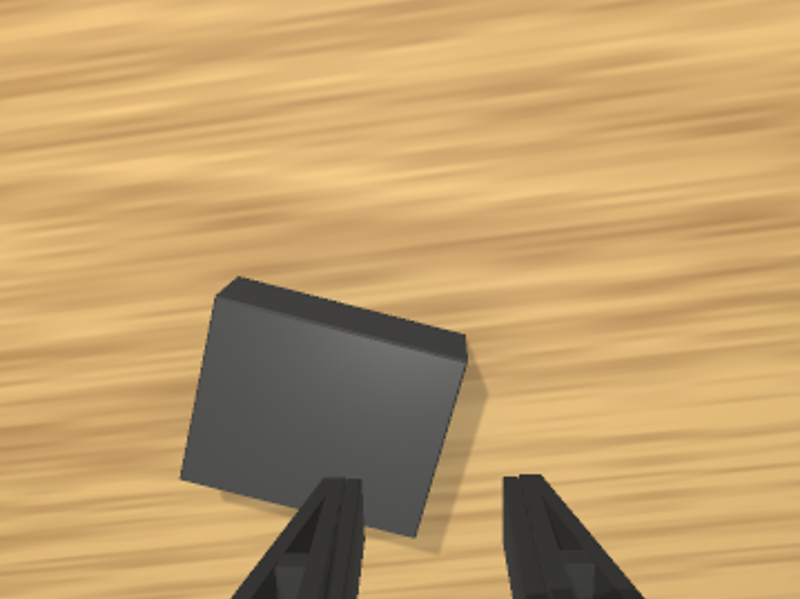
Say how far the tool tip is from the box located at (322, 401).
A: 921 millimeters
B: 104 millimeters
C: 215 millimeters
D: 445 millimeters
B
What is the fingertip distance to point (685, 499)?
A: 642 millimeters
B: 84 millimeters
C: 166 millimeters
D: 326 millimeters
C
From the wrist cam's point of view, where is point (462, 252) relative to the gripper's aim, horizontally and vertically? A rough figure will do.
Right by 11 millimeters and up by 8 millimeters.
